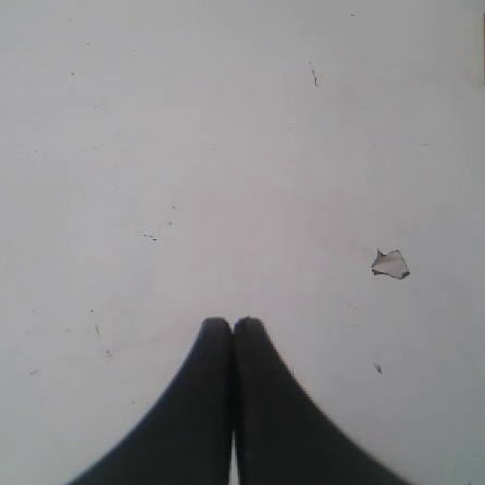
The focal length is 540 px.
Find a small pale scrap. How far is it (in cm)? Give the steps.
Pixel: (391, 264)
Opposite edges: (372, 264), (406, 264)
Apparent size = 406 - 372 = 34 px
Physical size ≈ 2.0 cm
Distance = focal length · physical size / apparent size = 540 · 2.0 / 34 = 31.8 cm
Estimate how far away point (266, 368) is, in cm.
9.3
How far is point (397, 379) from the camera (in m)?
0.258
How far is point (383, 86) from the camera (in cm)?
46.2
